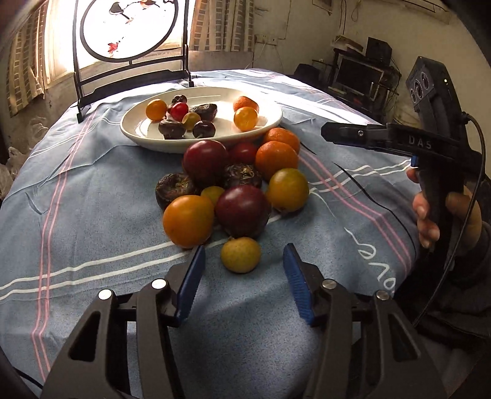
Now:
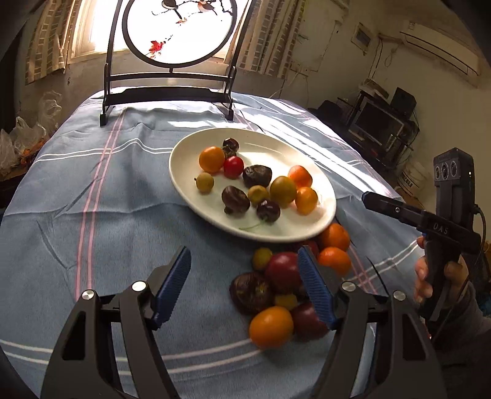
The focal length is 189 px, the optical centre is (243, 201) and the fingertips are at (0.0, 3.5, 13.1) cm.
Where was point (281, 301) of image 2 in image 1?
[206, 192]
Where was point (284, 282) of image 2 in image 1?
[200, 169]
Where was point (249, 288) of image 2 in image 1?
[167, 183]
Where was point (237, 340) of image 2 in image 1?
[160, 242]
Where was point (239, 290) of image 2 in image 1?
[158, 186]
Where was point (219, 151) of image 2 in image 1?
[162, 101]
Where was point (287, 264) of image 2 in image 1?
[200, 148]
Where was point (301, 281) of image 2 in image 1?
[223, 166]
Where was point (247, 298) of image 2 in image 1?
[165, 192]
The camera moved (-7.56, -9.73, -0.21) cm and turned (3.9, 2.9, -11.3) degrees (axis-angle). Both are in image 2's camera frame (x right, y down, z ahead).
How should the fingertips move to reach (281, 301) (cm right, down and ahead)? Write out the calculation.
In image 1: (206, 192)
Lens distortion: too large to triangulate
Depth: about 15.7 cm
Right of the camera: about 3.6 cm
Down from the camera: about 9.4 cm
From the fingertips = (right, down, depth) - fingertips = (3.6, 9.4, 15.7) - (0.0, 3.5, 13.1) = (3.6, 5.9, 2.6) cm
If I closed now, would that point be between the fingertips? no
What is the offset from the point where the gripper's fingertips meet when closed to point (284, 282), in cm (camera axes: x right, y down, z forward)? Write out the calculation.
In image 1: (200, 169)
Lens distortion: too large to triangulate
Depth: about 15.2 cm
Right of the camera: about 3.5 cm
Down from the camera: about 7.1 cm
From the fingertips = (right, down, depth) - fingertips = (3.5, 7.1, 15.2) - (0.0, 3.5, 13.1) = (3.5, 3.6, 2.1) cm
If I closed now, would that point be between the fingertips? no
